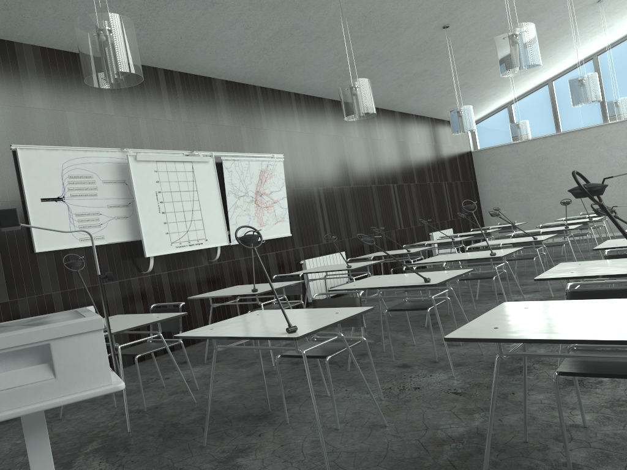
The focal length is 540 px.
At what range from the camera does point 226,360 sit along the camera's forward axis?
17.1ft

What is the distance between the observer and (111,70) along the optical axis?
3.31 meters

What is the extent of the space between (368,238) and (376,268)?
5.72 meters

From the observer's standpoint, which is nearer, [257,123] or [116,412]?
[116,412]

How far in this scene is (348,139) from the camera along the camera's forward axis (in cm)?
945

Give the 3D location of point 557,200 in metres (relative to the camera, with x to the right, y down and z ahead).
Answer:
(5.81, -0.82, 12.93)

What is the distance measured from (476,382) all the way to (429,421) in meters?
0.67

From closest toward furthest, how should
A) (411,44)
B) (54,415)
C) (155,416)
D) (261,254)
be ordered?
(155,416) → (54,415) → (261,254) → (411,44)

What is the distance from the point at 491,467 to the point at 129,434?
2.27 metres

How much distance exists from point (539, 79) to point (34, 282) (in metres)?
11.8

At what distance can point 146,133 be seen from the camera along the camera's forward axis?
6113 millimetres

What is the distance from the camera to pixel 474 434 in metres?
2.73

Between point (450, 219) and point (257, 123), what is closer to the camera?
point (257, 123)

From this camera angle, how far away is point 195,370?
196 inches

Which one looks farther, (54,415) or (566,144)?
(566,144)

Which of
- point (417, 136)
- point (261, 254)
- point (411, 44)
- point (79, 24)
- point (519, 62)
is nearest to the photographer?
point (79, 24)

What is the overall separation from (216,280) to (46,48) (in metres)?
3.08

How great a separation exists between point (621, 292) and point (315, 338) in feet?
5.95

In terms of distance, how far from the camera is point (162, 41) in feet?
19.6

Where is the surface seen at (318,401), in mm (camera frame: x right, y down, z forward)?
(30, 1103, 3588)

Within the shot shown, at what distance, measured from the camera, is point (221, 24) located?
6.09 meters

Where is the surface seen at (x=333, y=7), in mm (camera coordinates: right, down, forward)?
(243, -2776, 6626)

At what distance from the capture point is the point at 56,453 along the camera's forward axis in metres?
3.32
